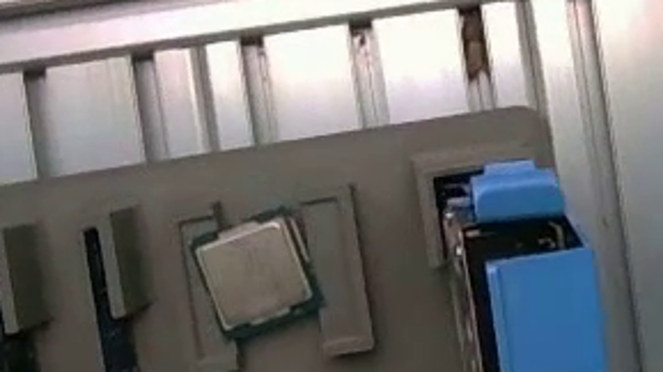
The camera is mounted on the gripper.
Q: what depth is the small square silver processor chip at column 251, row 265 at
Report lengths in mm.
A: Approximately 309 mm
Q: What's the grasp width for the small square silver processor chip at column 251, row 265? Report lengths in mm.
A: Approximately 35 mm
